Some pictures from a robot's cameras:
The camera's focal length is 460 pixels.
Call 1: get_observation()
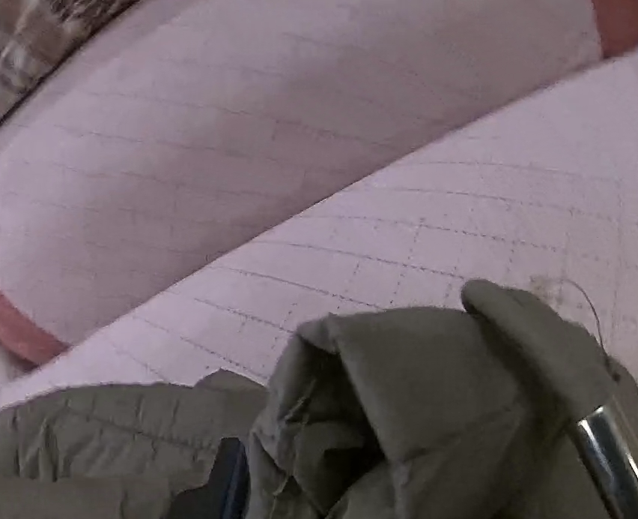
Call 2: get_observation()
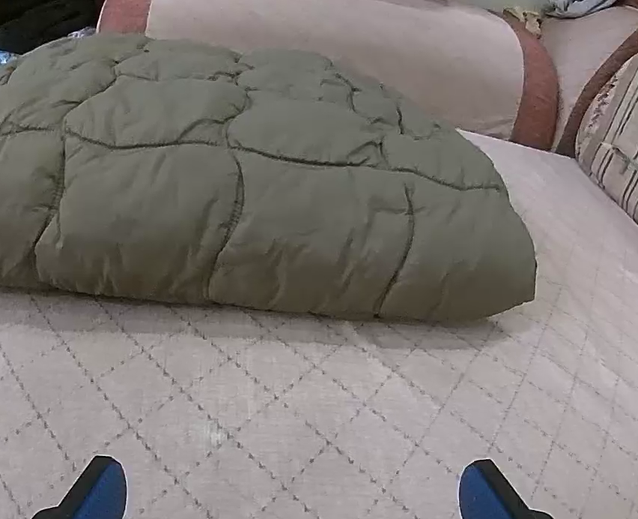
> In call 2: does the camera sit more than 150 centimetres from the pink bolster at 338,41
No
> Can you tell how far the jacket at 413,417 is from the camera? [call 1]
6.5 centimetres or so.
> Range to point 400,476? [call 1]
Estimated at 6.0 centimetres.
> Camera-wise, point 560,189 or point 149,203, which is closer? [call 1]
Point 560,189, by the look of it.
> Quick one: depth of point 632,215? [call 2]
61.0 centimetres or so.
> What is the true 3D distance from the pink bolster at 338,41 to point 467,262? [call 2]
approx 53.2 centimetres
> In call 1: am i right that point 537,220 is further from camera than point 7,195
No
